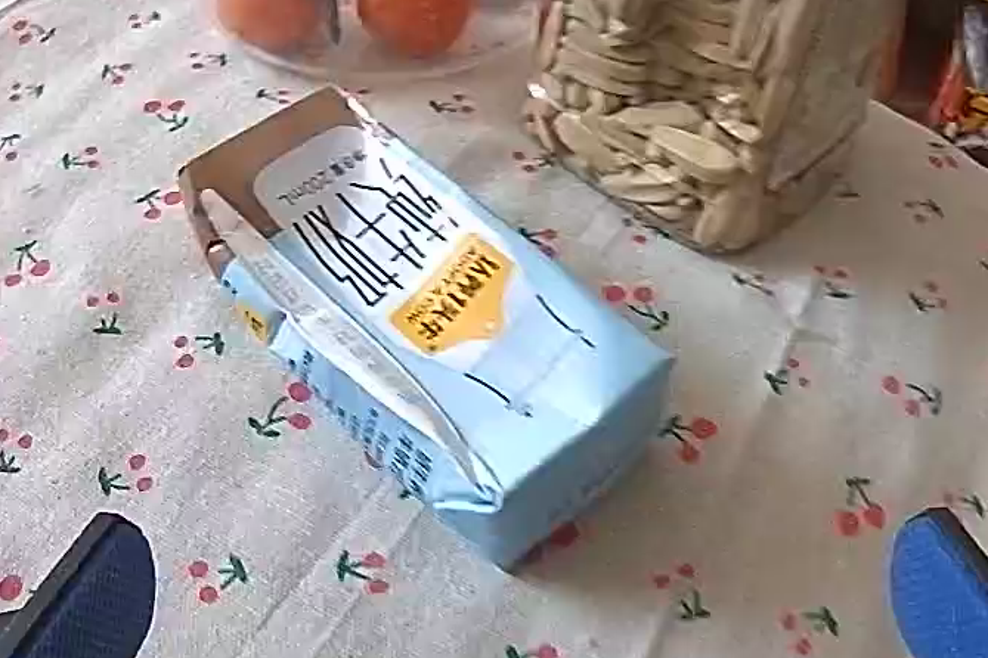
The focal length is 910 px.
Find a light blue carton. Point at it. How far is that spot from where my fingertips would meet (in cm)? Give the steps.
Where the fingertips would meet: pixel (535, 522), depth ≈ 12.9 cm
Light blue carton: pixel (473, 369), depth ≈ 18.4 cm
Ahead = object depth − fingertip depth = 18.4 − 12.9 = 5.5 cm
Right of the fingertips ≈ -1.2 cm
Down from the fingertips ≈ -1.7 cm
Straight-line distance = √(ahead² + right² + down²) = √(5.5² + (-1.2)² + (-1.7)²) = 5.9 cm
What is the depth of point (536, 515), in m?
0.173
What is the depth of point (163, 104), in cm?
27.0
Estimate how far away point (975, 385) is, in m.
0.231
